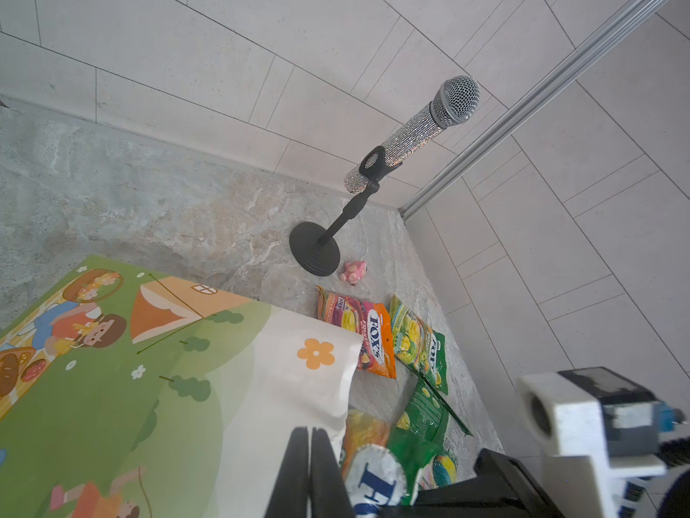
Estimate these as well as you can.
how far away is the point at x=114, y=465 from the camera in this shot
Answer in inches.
4.6in
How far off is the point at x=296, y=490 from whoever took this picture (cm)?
6.3cm
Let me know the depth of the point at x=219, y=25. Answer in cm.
41.0cm
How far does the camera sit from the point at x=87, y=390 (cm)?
13.9cm
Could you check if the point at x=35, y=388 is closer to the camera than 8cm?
no
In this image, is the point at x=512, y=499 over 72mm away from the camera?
yes
